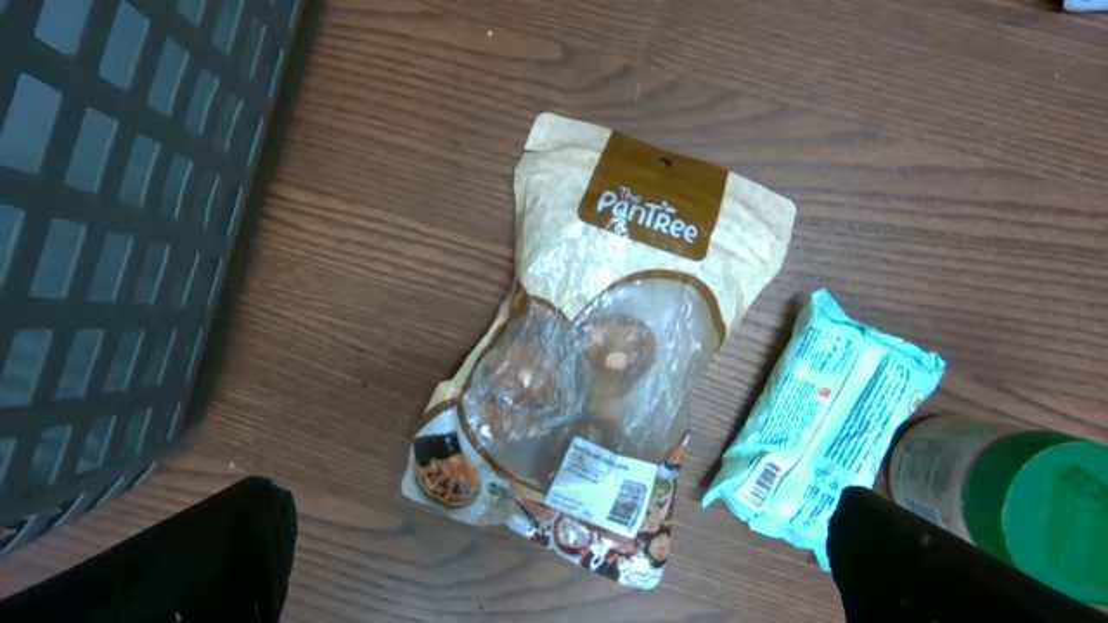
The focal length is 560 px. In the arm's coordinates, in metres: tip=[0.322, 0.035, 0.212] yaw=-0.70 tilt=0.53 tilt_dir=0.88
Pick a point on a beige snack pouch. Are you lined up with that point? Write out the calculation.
Beige snack pouch: at (651, 234)
Going straight down, the gripper lands at: (555, 409)
Offset right in the image ≈ 0.048 m
Offset up in the image ≈ 0.089 m
Image right, in the arm's axes = (cos(yaw), sin(yaw)) = (cos(-0.70), sin(-0.70)) = (0.765, -0.644)
Image up, in the arm's axes = (-sin(yaw), cos(yaw)) = (0.644, 0.765)
Move = offset right × image right + offset up × image up = 0.048 × (0.765, -0.644) + 0.089 × (0.644, 0.765) = (0.094, 0.037) m
Goal = tip + move = (0.322, 0.035) + (0.094, 0.037) = (0.416, 0.072) m
Length of the move = √(0.094² + 0.037²) = 0.101 m
Lined up (within 0.02 m)? 0.101 ≥ 0.02, so no
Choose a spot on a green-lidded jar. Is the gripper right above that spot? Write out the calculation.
Green-lidded jar: at (998, 481)
Going straight down, the gripper lands at: (555, 409)
Offset right in the image ≈ 0.183 m
Offset up in the image ≈ -0.023 m
Image right, in the arm's axes = (cos(yaw), sin(yaw)) = (cos(-0.70), sin(-0.70)) = (0.765, -0.644)
Image up, in the arm's axes = (-sin(yaw), cos(yaw)) = (0.644, 0.765)
Move = offset right × image right + offset up × image up = 0.183 × (0.765, -0.644) + (-0.023) × (0.644, 0.765) = (0.125, -0.135) m
Goal = tip + move = (0.322, 0.035) + (0.125, -0.135) = (0.447, -0.100) m
Length of the move = √(0.125² + (-0.135)²) = 0.184 m
Lined up (within 0.02 m)? 0.184 ≥ 0.02, so no
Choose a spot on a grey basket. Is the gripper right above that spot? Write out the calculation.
Grey basket: at (144, 78)
Going straight down, the gripper lands at: (555, 409)
Offset right in the image ≈ -0.142 m
Offset up in the image ≈ 0.120 m
Image right, in the arm's axes = (cos(yaw), sin(yaw)) = (cos(-0.70), sin(-0.70)) = (0.765, -0.644)
Image up, in the arm's axes = (-sin(yaw), cos(yaw)) = (0.644, 0.765)
Move = offset right × image right + offset up × image up = -0.142 × (0.765, -0.644) + 0.120 × (0.644, 0.765) = (-0.031, 0.183) m
Goal = tip + move = (0.322, 0.035) + (-0.031, 0.183) = (0.291, 0.218) m
Length of the move = √((-0.031)² + 0.183²) = 0.186 m
Lined up (within 0.02 m)? 0.186 ≥ 0.02, so no
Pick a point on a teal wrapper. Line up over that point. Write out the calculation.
Teal wrapper: at (856, 378)
Going straight down, the gripper lands at: (555, 409)
Offset right in the image ≈ 0.152 m
Offset up in the image ≈ 0.017 m
Image right, in the arm's axes = (cos(yaw), sin(yaw)) = (cos(-0.70), sin(-0.70)) = (0.765, -0.644)
Image up, in the arm's axes = (-sin(yaw), cos(yaw)) = (0.644, 0.765)
Move = offset right × image right + offset up × image up = 0.152 × (0.765, -0.644) + 0.017 × (0.644, 0.765) = (0.127, -0.085) m
Goal = tip + move = (0.322, 0.035) + (0.127, -0.085) = (0.449, -0.050) m
Length of the move = √(0.127² + (-0.085)²) = 0.153 m
Already lined up (within 0.02 m)? 0.153 ≥ 0.02, so no
